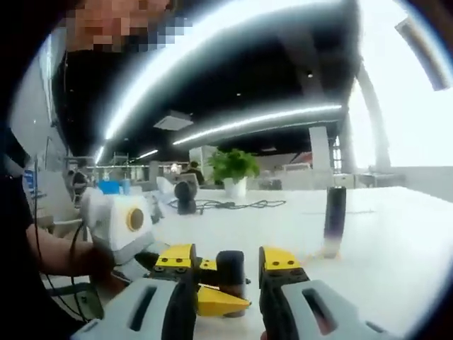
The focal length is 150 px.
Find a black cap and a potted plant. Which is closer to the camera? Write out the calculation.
Black cap: pixel (231, 269), depth ≈ 10.6 cm
Potted plant: pixel (233, 166), depth ≈ 88.7 cm
Compare the depths: 10.6 < 88.7
Closer to the camera: black cap
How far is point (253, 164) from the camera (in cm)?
90.9
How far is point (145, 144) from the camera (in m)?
4.646
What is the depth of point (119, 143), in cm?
407.6
